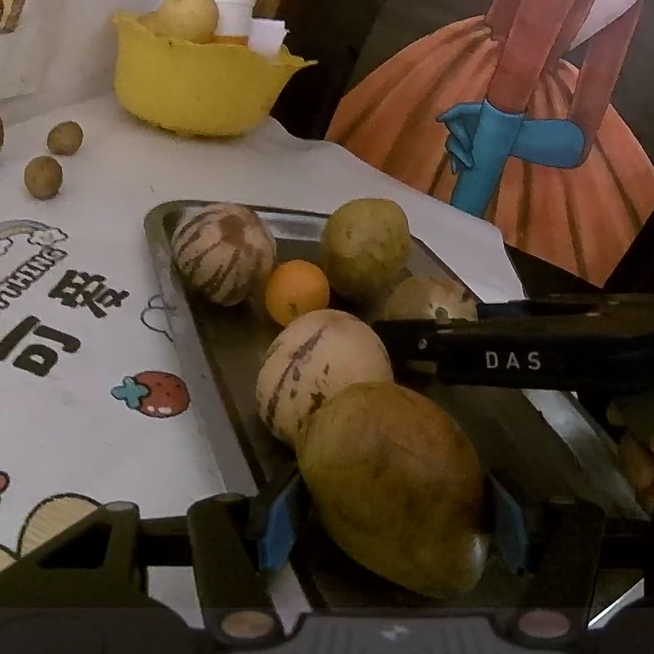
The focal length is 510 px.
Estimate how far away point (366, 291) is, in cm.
28.2
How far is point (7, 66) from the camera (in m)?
0.257
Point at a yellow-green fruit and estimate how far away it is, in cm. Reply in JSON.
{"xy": [392, 474], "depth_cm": 12.7}
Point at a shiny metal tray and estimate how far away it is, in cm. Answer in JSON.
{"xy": [540, 437], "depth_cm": 26.0}
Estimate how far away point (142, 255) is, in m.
0.248
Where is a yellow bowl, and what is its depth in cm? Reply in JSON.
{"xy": [219, 90], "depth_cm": 38.2}
